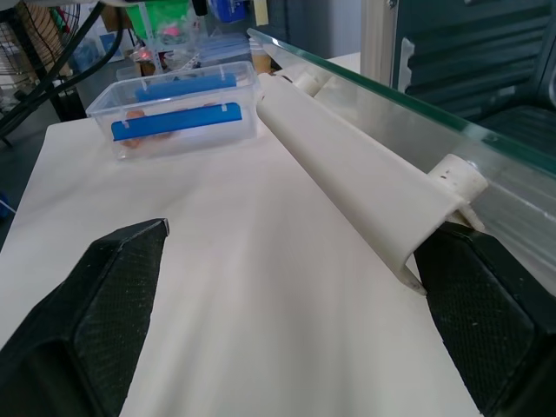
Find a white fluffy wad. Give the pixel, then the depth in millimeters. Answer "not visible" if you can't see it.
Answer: not visible
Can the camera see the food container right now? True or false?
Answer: true
